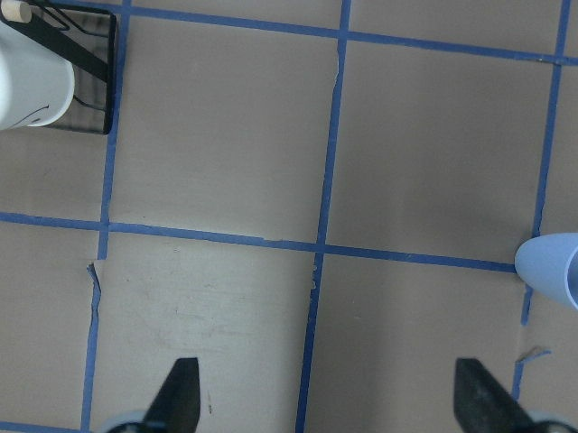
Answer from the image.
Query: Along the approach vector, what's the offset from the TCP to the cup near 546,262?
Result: About 0.245 metres, forward only.
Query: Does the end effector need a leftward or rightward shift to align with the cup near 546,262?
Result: Going by the photo, right.
